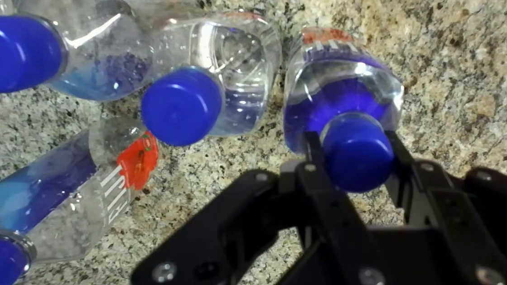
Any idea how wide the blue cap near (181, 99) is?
about 0.028 m

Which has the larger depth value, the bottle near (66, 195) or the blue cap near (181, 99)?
the bottle

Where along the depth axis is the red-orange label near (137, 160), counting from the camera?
about 0.287 m

